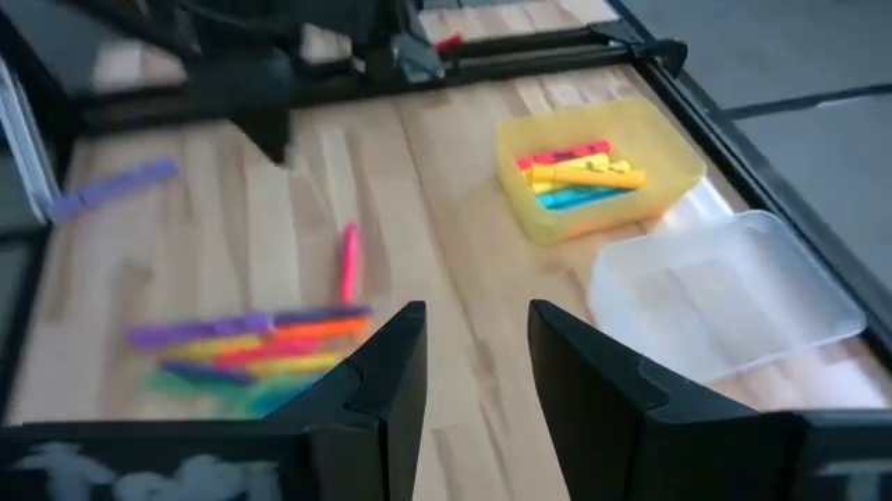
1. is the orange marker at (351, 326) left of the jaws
yes
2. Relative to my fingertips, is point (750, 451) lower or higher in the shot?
lower
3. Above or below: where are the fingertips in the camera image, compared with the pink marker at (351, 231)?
below
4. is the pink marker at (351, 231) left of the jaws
yes
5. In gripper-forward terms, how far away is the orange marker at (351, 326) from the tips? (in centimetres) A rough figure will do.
26 cm
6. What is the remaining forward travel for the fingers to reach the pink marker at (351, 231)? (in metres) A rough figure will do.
0.34 m
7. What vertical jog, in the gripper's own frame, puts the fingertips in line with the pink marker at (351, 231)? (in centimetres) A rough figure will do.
9 cm down
